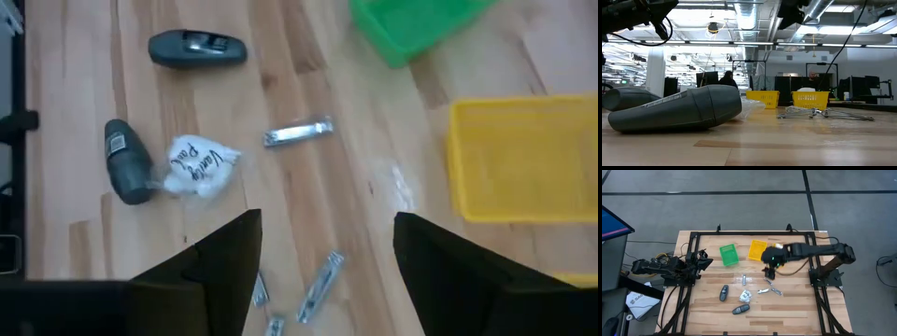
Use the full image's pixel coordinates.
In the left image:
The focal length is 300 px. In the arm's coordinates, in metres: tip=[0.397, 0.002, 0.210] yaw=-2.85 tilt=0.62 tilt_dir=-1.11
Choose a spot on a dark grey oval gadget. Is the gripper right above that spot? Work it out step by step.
Dark grey oval gadget: at (126, 161)
Going straight down, the gripper lands at: (334, 238)
Offset right in the image ≈ -0.222 m
Offset up in the image ≈ 0.080 m
Image right, in the arm's axes = (cos(yaw), sin(yaw)) = (cos(-2.85), sin(-2.85)) = (-0.958, -0.287)
Image up, in the arm's axes = (-sin(yaw), cos(yaw)) = (0.287, -0.958)
Move = offset right · image right + offset up · image up = -0.222 · (-0.958, -0.287) + 0.080 · (0.287, -0.958) = (0.236, -0.013) m
Goal = tip + move = (0.397, 0.002) + (0.236, -0.013) = (0.633, -0.011) m
Distance to move = √(0.236² + (-0.013)²) = 0.236 m
Lined up (within 0.02 m)? 0.236 ≥ 0.02, so no
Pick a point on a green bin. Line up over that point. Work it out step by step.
Green bin: at (410, 23)
Going straight down, the gripper lands at: (334, 238)
Offset right in the image ≈ 0.099 m
Offset up in the image ≈ 0.256 m
Image right, in the arm's axes = (cos(yaw), sin(yaw)) = (cos(-2.85), sin(-2.85)) = (-0.958, -0.287)
Image up, in the arm's axes = (-sin(yaw), cos(yaw)) = (0.287, -0.958)
Move = offset right · image right + offset up · image up = 0.099 · (-0.958, -0.287) + 0.256 · (0.287, -0.958) = (-0.021, -0.274) m
Goal = tip + move = (0.397, 0.002) + (-0.021, -0.274) = (0.376, -0.272) m
Distance to move = √((-0.021)² + (-0.274)²) = 0.275 m
Lined up before the move (within 0.02 m)? 0.275 ≥ 0.02, so no
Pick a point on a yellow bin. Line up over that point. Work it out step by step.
Yellow bin: at (523, 160)
Going straight down, the gripper lands at: (334, 238)
Offset right in the image ≈ 0.199 m
Offset up in the image ≈ 0.080 m
Image right, in the arm's axes = (cos(yaw), sin(yaw)) = (cos(-2.85), sin(-2.85)) = (-0.958, -0.287)
Image up, in the arm's axes = (-sin(yaw), cos(yaw)) = (0.287, -0.958)
Move = offset right · image right + offset up · image up = 0.199 · (-0.958, -0.287) + 0.080 · (0.287, -0.958) = (-0.168, -0.134) m
Goal = tip + move = (0.397, 0.002) + (-0.168, -0.134) = (0.229, -0.132) m
Distance to move = √((-0.168)² + (-0.134)²) = 0.215 m
Lined up before the move (within 0.02 m)? 0.215 ≥ 0.02, so no
